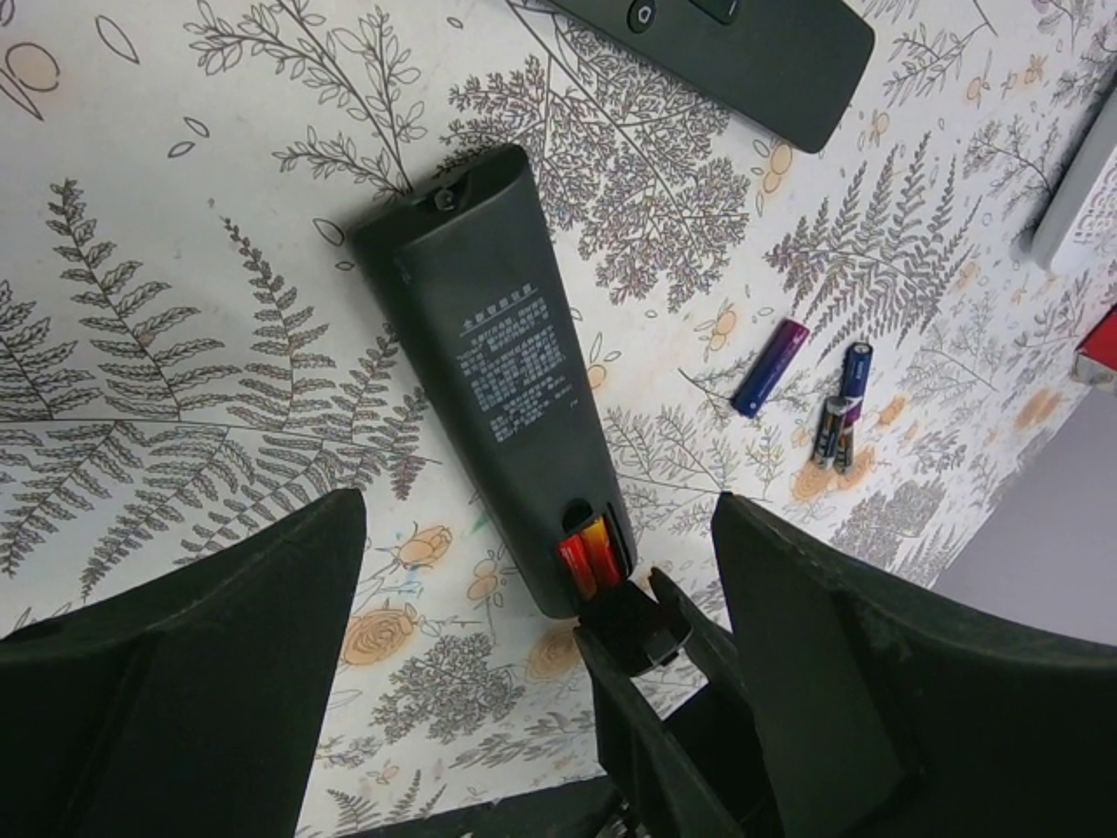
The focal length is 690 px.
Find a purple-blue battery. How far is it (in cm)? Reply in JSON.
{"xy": [789, 339], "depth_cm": 27.4}
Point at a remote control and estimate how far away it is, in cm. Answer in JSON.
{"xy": [1075, 231], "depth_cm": 34.4}
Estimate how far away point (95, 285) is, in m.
0.136
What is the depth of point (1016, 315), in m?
0.412
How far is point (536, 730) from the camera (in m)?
0.346
